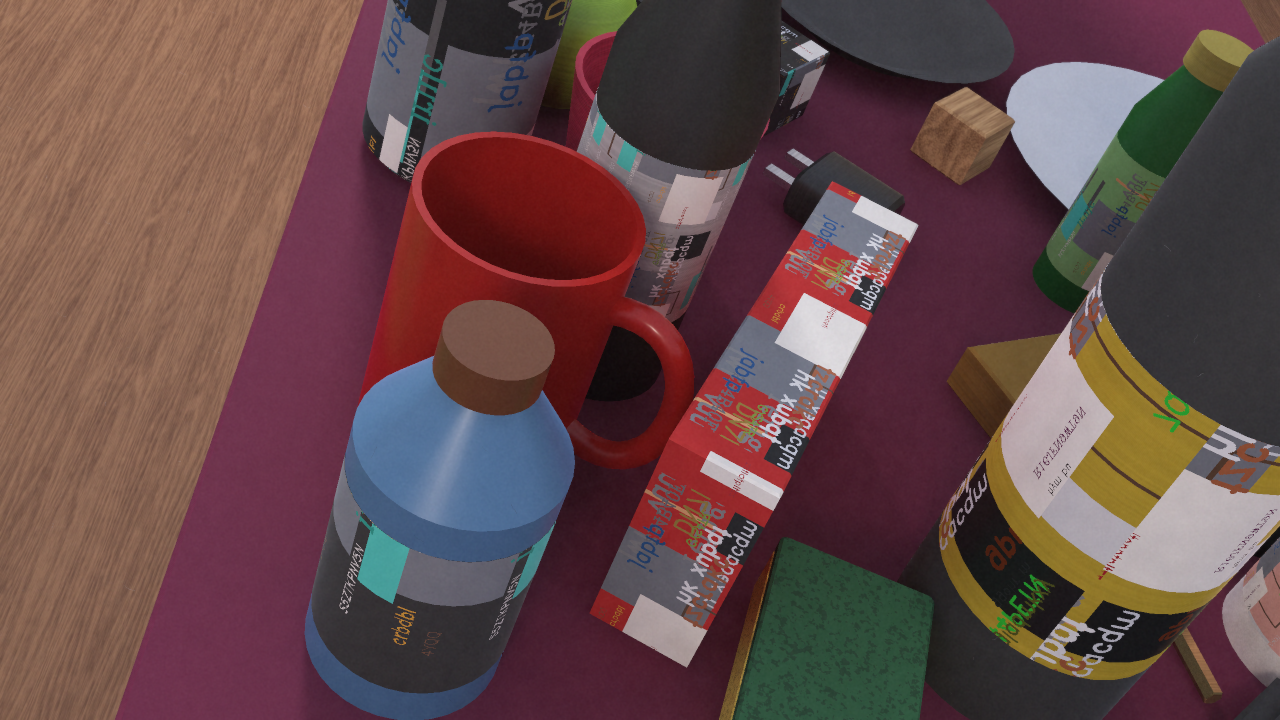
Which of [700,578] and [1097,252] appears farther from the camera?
[1097,252]

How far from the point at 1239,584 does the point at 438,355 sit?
1.222 ft

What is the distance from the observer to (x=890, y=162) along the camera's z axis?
765 mm

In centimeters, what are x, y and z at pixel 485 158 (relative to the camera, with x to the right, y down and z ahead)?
(-5.3, -6.9, 49.5)

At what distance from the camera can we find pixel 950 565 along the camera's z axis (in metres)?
0.50

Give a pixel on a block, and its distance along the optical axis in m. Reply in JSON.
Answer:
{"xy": [962, 135], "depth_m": 0.755}

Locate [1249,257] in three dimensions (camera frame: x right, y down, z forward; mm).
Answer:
(161, -27, 383)

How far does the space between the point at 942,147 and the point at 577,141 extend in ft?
0.82

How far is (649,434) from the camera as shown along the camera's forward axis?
49.2 centimetres

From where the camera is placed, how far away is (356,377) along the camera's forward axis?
0.54m

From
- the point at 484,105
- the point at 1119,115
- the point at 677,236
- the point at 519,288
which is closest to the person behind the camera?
the point at 519,288

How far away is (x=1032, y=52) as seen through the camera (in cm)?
91.4

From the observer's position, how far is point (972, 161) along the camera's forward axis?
757 mm

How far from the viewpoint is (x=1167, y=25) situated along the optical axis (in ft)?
3.31

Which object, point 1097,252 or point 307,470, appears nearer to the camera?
point 307,470

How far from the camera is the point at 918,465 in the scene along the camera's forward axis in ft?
1.96

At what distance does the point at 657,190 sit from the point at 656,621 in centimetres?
14.6
